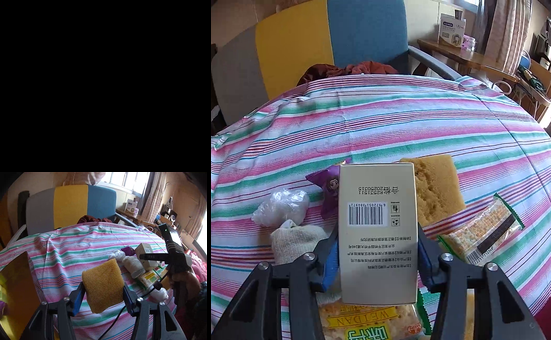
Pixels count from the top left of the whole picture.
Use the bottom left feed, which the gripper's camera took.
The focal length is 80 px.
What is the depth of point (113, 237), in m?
0.40
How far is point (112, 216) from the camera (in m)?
0.89
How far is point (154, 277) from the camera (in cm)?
22.8
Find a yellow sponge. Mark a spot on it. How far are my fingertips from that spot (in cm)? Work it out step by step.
Where the fingertips would meet: pixel (102, 283), depth ≈ 13.1 cm
Yellow sponge: pixel (103, 285), depth ≈ 10.3 cm
Forward = object depth − fingertip depth = 10.3 − 13.1 = -2.8 cm
Right of the fingertips ≈ 0.1 cm
Down from the fingertips ≈ -0.4 cm
Straight-line distance = √(forward² + right² + down²) = √((-2.8)² + 0.1² + (-0.4)²) = 2.8 cm
